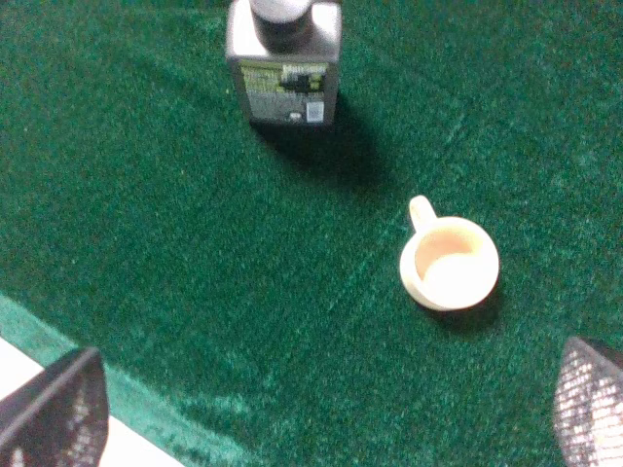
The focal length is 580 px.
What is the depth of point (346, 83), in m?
0.425
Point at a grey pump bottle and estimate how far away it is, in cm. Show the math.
Position in the image: (283, 60)
Edges: (231, 68), (338, 68)
Size in pixels = 338 - 231 = 107 px
True size: about 6.1 cm
Distance = focal length * true size / size in pixels = 580 * 6.1 / 107 = 33.1 cm
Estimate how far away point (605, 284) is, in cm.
40.0
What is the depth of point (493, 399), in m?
0.386
